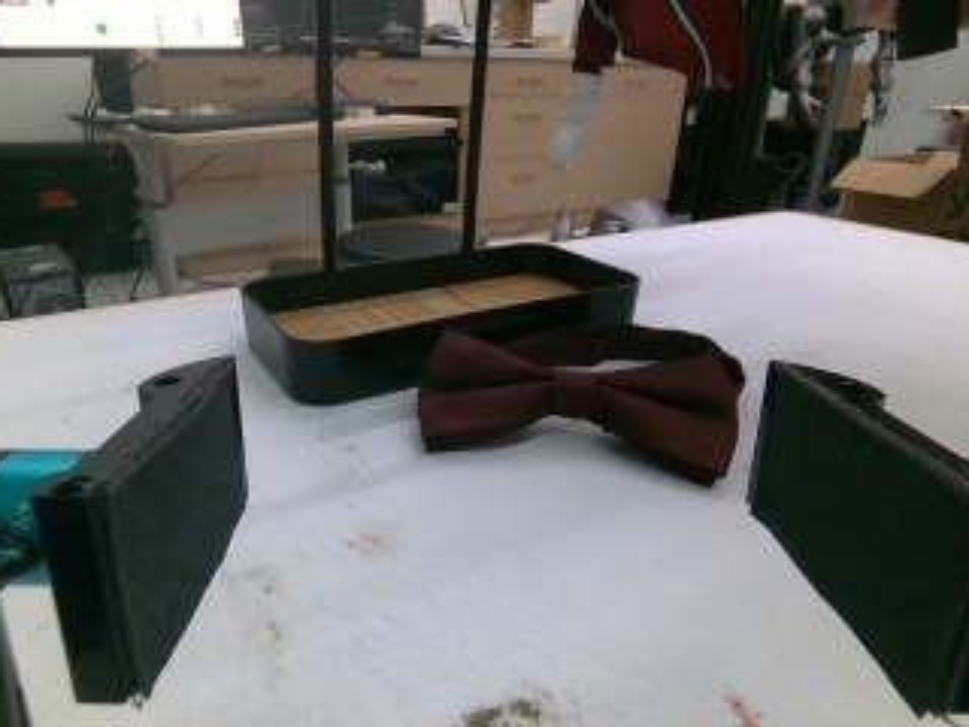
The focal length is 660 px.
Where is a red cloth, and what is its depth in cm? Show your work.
Pixel: (492, 389)
Opposite edges: (421, 374), (734, 412)
Apparent size = √((734 − 421)² + (412 − 374)²) = 315 px
Physical size ≈ 12.3 cm
Distance from the camera = focal length × physical size / apparent size = 660 × 12.3 / 315 = 25.8 cm
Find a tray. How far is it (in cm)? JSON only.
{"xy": [310, 310], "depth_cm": 36.5}
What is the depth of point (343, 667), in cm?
16.3
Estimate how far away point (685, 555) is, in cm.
20.2
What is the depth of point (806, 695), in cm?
15.7
